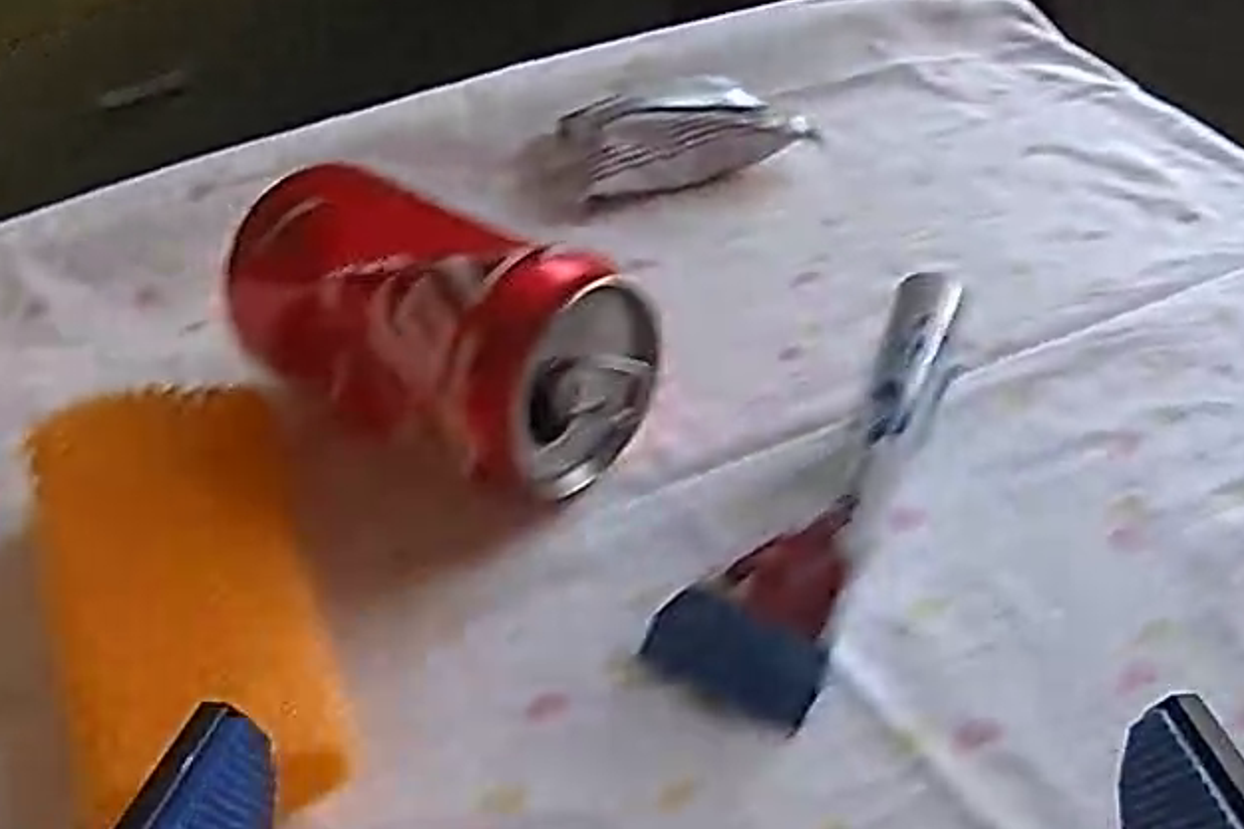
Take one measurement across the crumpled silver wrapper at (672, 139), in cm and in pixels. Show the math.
Physical size: about 9.6 cm
Edge pixels: (544, 163), (800, 117)
Apparent size = sqrt((800 - 544)^2 + (163 - 117)^2) = 260 px
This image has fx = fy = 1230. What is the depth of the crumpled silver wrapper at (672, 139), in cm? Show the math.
Depth = focal length * physical size / apparent size = 1230 * 9.6 / 260 = 45.4 cm
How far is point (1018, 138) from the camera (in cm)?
46.3
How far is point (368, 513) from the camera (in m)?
0.305
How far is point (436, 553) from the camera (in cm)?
29.4
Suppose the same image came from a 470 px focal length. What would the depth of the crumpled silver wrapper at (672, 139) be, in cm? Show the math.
Depth = focal length * physical size / apparent size = 470 * 9.6 / 260 = 17.4 cm
